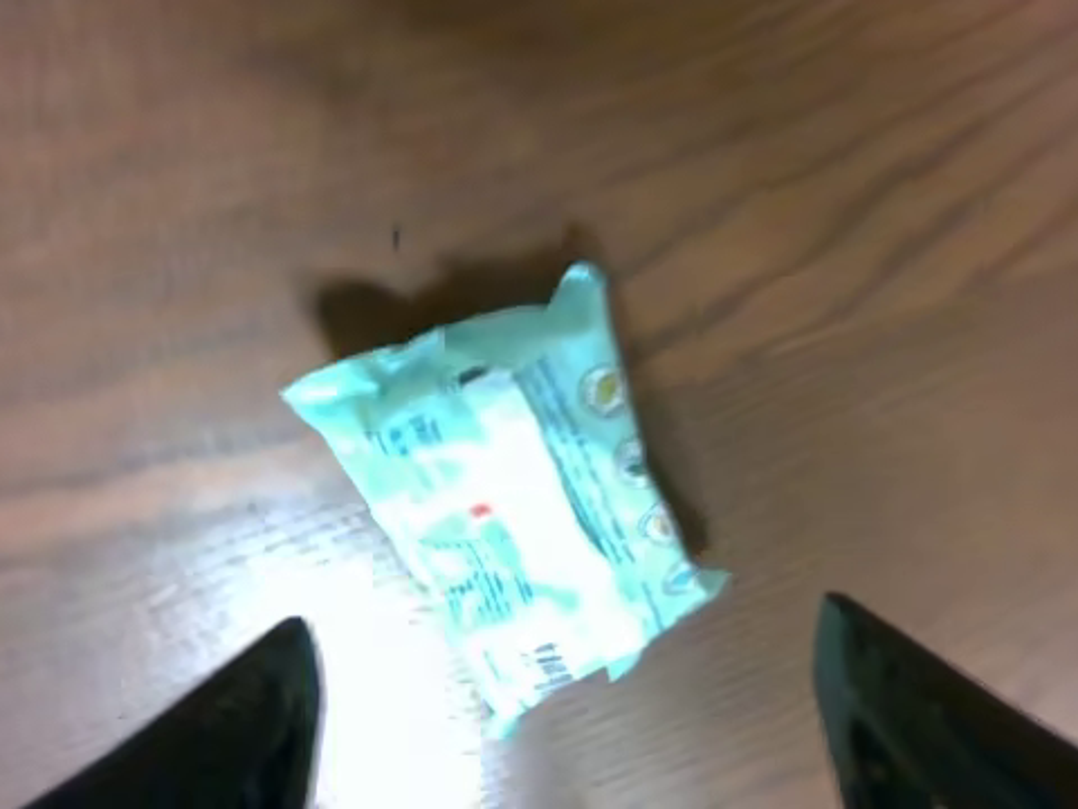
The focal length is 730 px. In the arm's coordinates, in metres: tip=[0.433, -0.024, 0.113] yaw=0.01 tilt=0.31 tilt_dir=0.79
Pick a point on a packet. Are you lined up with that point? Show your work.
Packet: at (474, 423)
Going straight down, the gripper lands at: (469, 470)
Gap right in the image: about 0.001 m
Gap up in the image: about 0.012 m
Image right, in the arm's axes = (cos(yaw), sin(yaw)) = (cos(0.01), sin(0.01)) = (1.000, 0.010)
Image up, in the arm's axes = (-sin(yaw), cos(yaw)) = (-0.010, 1.000)
Move = gap right * image right + gap up * image up = 0.001 * (1.000, 0.010) + 0.012 * (-0.010, 1.000) = (0.001, 0.012) m
New position = tip + move = (0.433, -0.024) + (0.001, 0.012) = (0.434, -0.012) m
Distance to move = sqrt(0.001^2 + 0.012^2) = 0.012 m
Lined up (within 0.02 m)? 0.012 < 0.02, so yes
